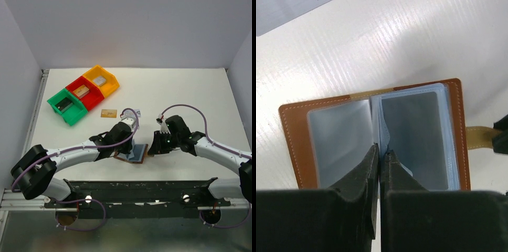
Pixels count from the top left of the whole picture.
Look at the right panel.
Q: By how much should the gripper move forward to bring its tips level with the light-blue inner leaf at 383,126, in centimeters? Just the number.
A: 1.5
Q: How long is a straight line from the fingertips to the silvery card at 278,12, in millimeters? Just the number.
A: 141
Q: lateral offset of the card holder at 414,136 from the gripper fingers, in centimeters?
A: 2.1 to the right
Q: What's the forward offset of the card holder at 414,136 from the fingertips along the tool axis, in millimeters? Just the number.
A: 13
